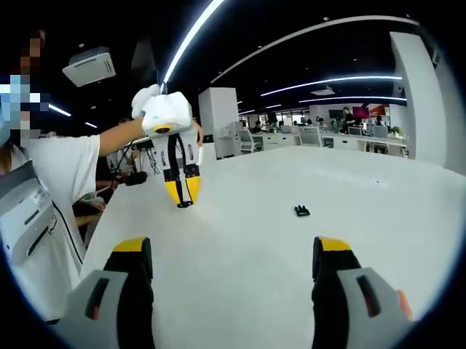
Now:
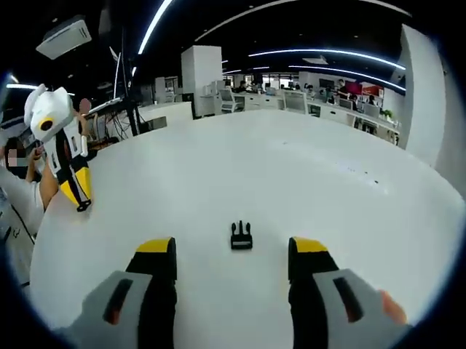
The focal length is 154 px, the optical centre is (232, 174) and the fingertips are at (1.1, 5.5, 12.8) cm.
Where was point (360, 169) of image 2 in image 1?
[373, 181]
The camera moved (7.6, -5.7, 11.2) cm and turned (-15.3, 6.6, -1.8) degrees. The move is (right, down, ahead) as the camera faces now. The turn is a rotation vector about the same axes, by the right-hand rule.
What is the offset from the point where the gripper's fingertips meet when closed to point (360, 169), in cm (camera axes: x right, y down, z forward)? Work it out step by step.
Match in image 1: (373, 181)
Lens distortion: too large to triangulate
Depth ≈ 22.8 cm
Right of the camera ≈ 25.3 cm
Down from the camera ≈ -0.9 cm
Offset = (right, down, depth) - fingertips = (25.3, -0.9, 22.8) - (1.1, 5.5, 12.8) = (24.2, -6.4, 10.0) cm
Would closing now pinch that exact spot? no
